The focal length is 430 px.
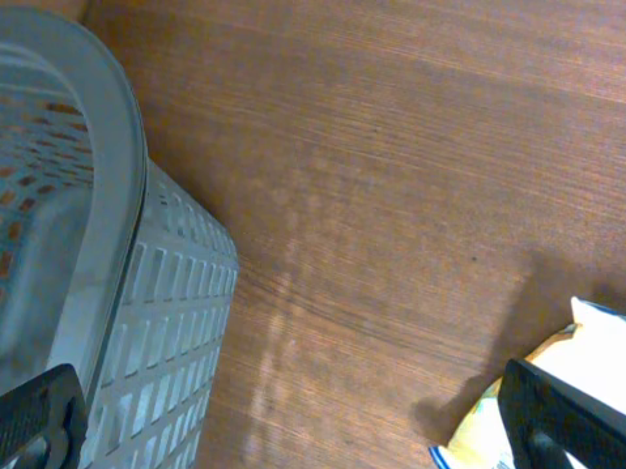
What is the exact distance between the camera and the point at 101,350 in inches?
5.09

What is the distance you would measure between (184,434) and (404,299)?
0.721ft

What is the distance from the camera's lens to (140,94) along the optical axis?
0.468 metres

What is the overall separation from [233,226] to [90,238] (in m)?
0.296

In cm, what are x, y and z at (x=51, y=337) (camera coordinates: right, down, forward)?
(-25.9, 10.2, 40.6)

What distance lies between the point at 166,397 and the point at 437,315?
241 mm

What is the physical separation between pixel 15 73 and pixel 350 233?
295mm

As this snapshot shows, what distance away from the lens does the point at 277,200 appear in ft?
1.395

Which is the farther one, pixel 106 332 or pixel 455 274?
pixel 455 274

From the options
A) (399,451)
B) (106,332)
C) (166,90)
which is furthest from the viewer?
(166,90)

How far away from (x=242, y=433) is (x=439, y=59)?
409mm

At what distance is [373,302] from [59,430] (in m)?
0.331

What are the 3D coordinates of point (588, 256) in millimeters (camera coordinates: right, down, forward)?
(239, 19, 376)

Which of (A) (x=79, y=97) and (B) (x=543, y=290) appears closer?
(A) (x=79, y=97)

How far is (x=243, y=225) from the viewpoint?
42.6 centimetres

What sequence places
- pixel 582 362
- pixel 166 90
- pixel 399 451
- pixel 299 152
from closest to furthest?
pixel 582 362, pixel 399 451, pixel 299 152, pixel 166 90

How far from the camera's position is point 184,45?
1.537 feet

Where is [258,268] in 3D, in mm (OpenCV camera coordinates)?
(-55, 34, 418)

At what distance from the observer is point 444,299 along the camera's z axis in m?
0.388

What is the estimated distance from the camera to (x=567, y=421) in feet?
0.236

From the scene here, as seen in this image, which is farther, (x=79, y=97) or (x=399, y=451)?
(x=399, y=451)

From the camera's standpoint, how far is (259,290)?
0.414 m

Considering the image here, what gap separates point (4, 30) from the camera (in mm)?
153
